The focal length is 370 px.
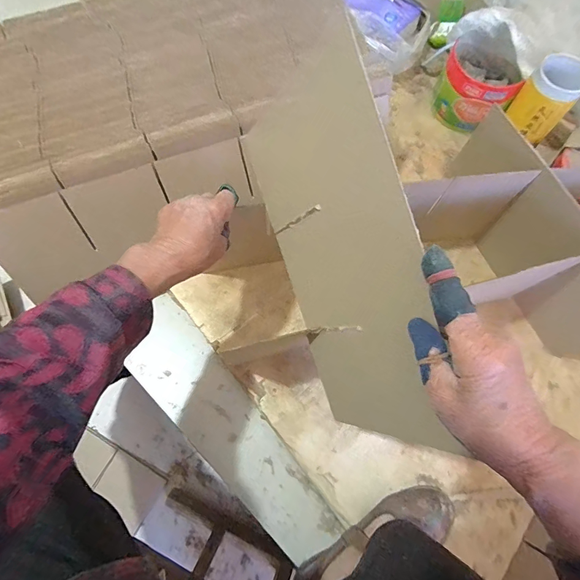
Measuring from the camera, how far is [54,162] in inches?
16.28

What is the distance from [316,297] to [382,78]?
30.6 centimetres

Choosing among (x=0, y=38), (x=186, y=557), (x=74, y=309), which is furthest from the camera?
(x=186, y=557)

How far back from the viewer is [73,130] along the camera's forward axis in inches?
16.93

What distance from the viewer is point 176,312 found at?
1.830 ft

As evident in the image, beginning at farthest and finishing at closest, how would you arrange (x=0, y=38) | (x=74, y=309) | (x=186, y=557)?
(x=186, y=557)
(x=0, y=38)
(x=74, y=309)

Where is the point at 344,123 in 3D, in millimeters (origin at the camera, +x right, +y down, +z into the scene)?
(72, -221, 496)

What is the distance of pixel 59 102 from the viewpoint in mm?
435

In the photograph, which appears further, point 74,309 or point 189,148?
point 189,148

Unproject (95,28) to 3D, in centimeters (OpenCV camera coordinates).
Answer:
(-24.6, -33.1, 47.2)

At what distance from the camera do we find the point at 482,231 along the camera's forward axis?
564 mm

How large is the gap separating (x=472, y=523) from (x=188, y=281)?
1.653 ft

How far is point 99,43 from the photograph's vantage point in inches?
18.37

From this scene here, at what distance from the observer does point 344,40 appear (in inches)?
19.52

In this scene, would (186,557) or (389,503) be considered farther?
(186,557)

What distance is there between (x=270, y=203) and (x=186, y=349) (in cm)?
24.1

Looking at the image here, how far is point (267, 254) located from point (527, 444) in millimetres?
405

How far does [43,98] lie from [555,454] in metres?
0.585

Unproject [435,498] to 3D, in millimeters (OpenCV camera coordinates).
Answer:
(178, 255, 456)

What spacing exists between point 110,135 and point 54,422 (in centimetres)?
32.2

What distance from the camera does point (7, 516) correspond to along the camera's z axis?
0.765 ft

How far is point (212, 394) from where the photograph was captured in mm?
533

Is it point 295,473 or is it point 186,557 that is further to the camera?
point 186,557
